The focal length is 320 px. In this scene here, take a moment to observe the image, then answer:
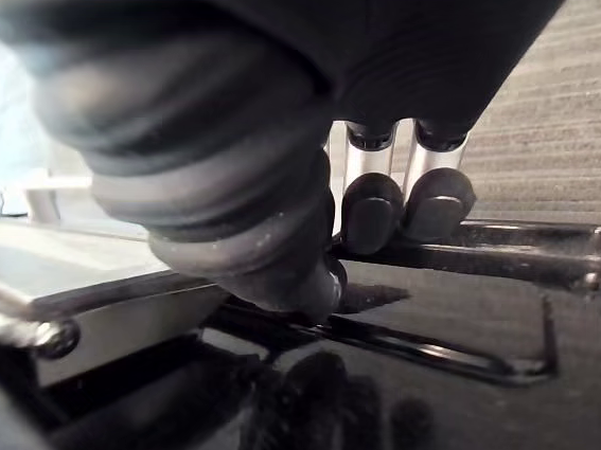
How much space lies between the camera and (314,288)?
0.086 meters

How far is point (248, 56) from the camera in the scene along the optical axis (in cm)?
5.3

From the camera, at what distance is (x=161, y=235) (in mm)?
67

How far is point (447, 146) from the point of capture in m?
0.117

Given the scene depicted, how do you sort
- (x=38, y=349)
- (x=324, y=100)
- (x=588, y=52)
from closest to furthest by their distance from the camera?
(x=324, y=100) → (x=38, y=349) → (x=588, y=52)

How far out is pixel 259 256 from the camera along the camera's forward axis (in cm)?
6.4

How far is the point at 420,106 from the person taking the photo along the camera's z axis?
85 mm

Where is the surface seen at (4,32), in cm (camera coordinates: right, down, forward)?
(-3.9, -2.5, 4.2)

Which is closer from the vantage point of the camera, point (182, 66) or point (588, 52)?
point (182, 66)

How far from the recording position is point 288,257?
70mm

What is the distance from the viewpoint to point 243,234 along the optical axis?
0.207ft

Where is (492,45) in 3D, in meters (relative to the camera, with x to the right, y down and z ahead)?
(0.038, -0.035, 0.067)

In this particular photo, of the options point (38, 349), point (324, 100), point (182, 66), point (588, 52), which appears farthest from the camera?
point (588, 52)

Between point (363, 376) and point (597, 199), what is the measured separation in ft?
1.737

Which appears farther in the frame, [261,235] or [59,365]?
[59,365]

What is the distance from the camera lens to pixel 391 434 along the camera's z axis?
94 mm

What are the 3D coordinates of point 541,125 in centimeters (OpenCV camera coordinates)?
(34.2, -14.1, 47.9)

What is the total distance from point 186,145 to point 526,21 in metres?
0.068

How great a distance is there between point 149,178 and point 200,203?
11 mm

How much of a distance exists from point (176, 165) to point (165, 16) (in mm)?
24

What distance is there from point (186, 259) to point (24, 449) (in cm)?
10.8

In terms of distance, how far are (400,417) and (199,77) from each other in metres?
0.108

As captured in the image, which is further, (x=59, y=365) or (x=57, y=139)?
(x=59, y=365)
